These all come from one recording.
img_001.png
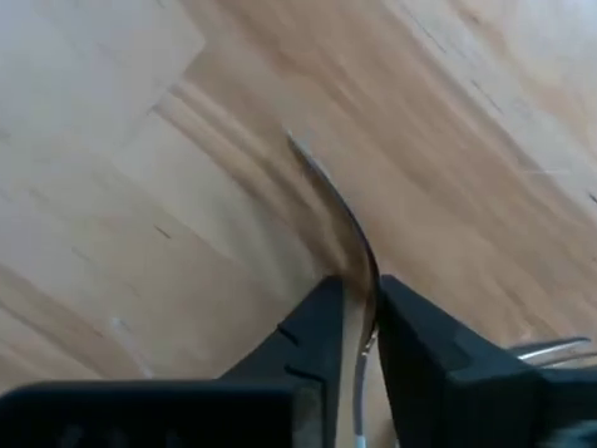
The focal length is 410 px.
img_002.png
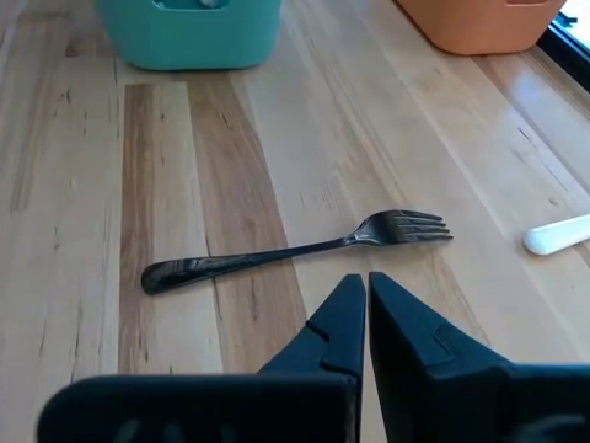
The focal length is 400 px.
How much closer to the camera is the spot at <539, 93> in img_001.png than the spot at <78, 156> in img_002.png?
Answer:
146 millimeters.
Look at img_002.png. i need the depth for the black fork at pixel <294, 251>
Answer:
221 millimeters.
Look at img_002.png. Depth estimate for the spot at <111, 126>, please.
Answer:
276 millimeters.
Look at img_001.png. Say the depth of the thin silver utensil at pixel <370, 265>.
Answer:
110 millimeters.
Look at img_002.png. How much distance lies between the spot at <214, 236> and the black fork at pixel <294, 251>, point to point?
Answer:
46 millimeters.
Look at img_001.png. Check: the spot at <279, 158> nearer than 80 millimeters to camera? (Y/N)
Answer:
N.
